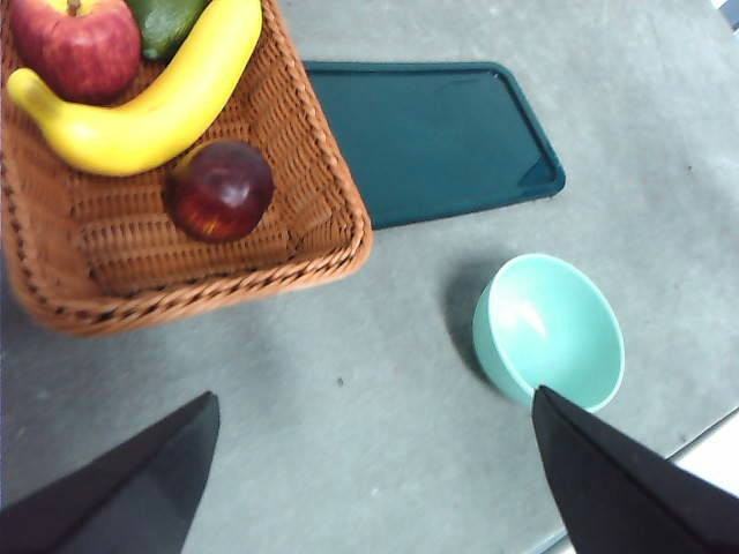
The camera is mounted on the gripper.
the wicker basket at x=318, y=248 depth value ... 35.1cm
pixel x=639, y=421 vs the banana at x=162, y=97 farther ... Pixel x=639, y=421
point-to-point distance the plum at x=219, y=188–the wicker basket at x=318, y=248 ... 7.7cm
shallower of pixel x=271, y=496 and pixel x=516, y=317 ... Pixel x=271, y=496
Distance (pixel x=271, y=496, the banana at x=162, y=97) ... 25.3cm
